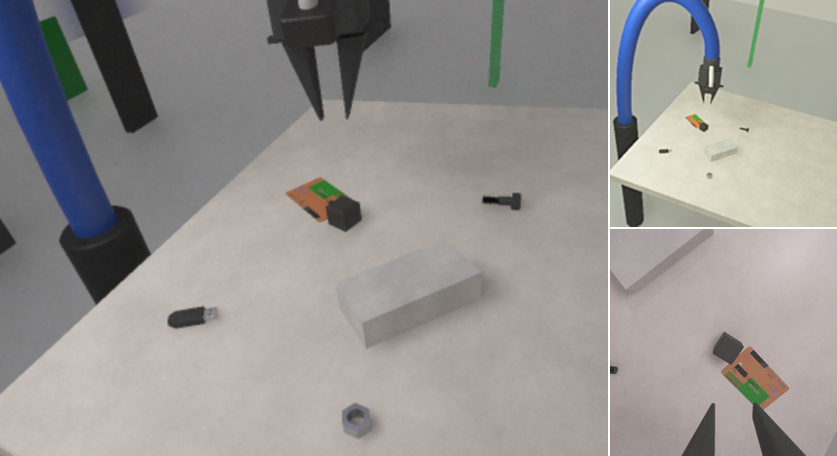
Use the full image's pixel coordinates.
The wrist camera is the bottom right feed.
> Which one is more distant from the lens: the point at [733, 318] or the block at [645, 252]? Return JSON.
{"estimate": "point at [733, 318]"}
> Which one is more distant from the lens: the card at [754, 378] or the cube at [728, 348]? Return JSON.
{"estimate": "card"}
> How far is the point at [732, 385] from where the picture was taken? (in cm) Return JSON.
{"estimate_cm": 23.8}
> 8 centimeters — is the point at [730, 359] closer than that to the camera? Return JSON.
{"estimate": false}
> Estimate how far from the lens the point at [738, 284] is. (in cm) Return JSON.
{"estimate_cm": 20.7}
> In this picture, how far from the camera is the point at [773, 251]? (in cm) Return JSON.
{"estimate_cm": 20.0}
